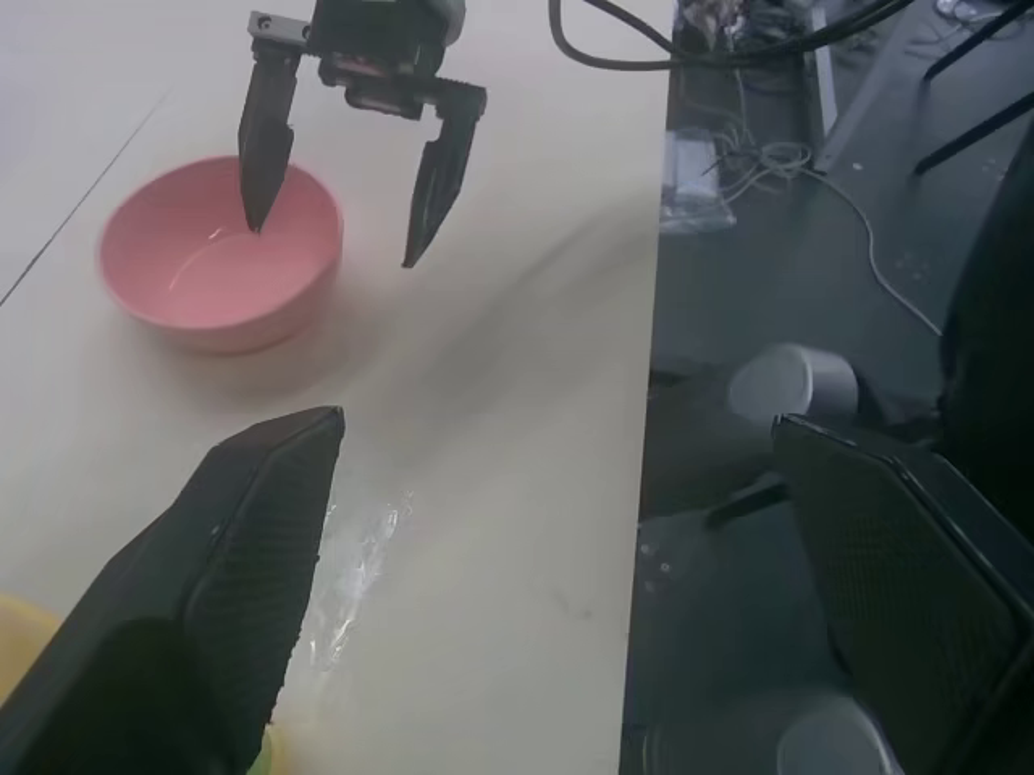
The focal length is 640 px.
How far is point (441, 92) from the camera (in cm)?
26.4
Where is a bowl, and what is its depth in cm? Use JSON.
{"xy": [223, 289], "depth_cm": 36.6}
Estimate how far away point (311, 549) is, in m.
0.085
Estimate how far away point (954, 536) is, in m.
0.064
